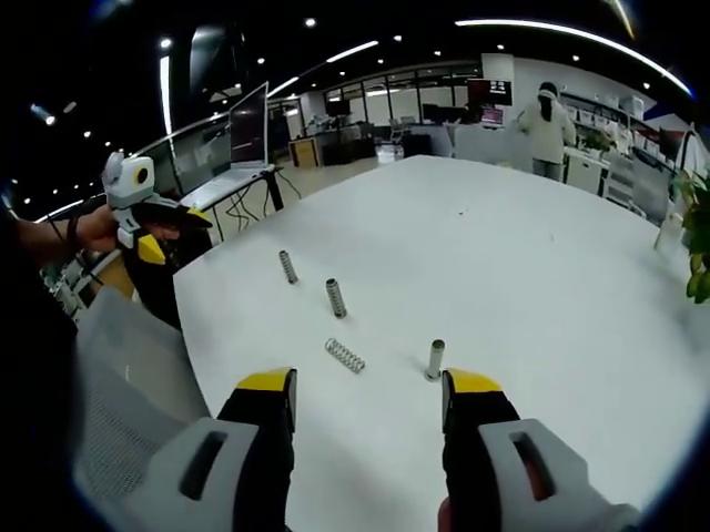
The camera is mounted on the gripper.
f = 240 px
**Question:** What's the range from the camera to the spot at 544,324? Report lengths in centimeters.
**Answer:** 23.1 cm

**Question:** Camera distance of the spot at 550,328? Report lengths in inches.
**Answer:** 8.8 in

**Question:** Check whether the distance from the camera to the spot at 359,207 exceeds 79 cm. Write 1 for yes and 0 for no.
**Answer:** 0

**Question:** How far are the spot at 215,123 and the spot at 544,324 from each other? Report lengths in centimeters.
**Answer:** 689.6 cm

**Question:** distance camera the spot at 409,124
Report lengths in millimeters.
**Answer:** 4340 mm

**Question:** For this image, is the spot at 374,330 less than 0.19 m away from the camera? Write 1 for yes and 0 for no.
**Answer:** 0

